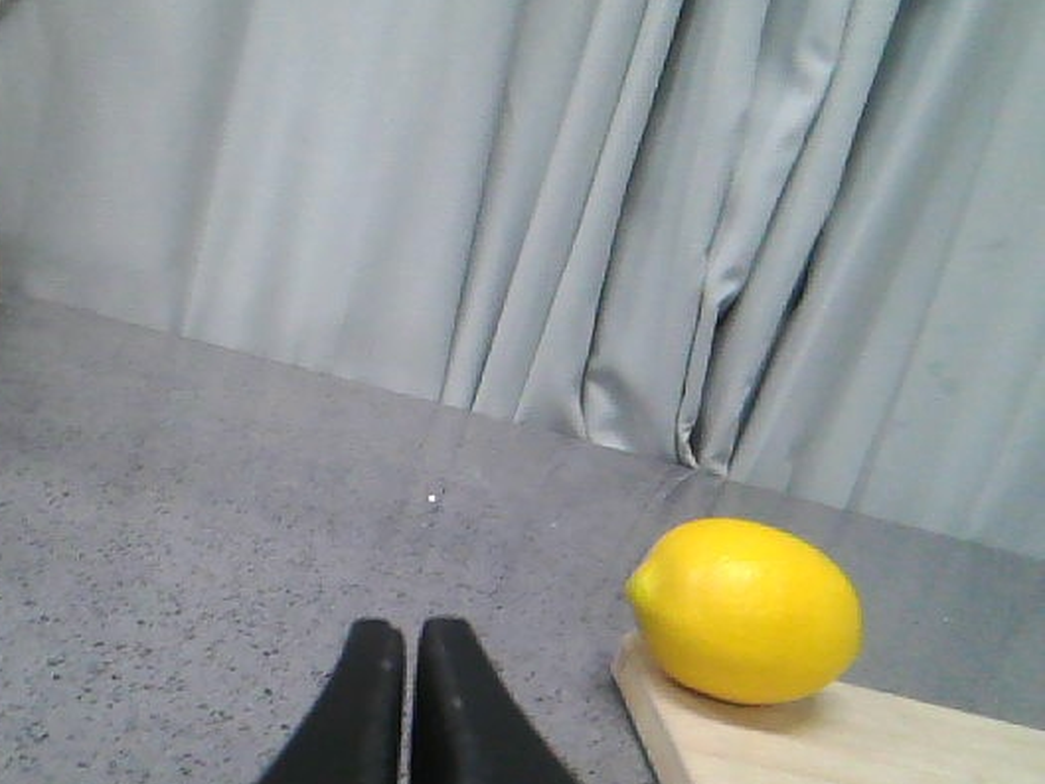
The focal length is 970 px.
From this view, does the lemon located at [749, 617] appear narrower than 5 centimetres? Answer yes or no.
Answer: No.
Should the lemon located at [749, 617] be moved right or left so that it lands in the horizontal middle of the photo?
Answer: Left.
